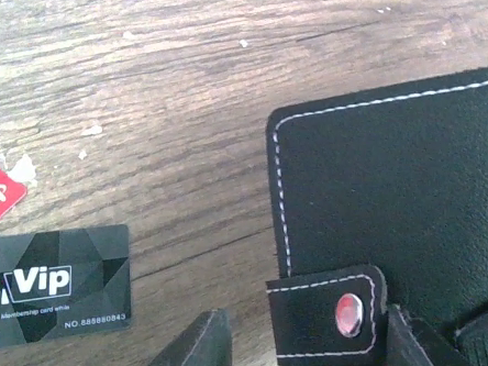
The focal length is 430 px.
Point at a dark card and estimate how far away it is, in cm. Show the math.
Location: (40, 287)
Edge pixels: (33, 234), (42, 340)
Span in pixels = sqrt((42 - 33)**2 + (340 - 234)**2) = 106 px
True span ~ 5.3 cm
Distance = focal length * true span / span in pixels = 430 * 5.3 / 106 = 21.5 cm
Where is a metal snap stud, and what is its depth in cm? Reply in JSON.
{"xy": [350, 307], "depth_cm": 9.2}
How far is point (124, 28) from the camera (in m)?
0.28
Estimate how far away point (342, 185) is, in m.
0.10
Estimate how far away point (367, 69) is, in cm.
31.5
